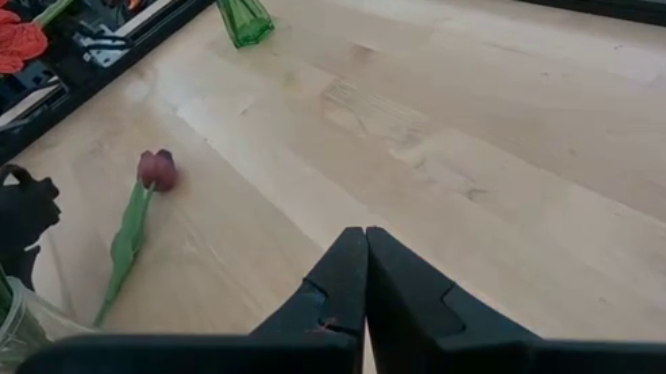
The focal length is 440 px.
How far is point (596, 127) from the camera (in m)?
0.298
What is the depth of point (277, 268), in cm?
32.6
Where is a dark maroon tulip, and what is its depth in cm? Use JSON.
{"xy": [157, 170], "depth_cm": 42.7}
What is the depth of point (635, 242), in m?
0.242
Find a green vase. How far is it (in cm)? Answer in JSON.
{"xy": [247, 20], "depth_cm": 55.5}
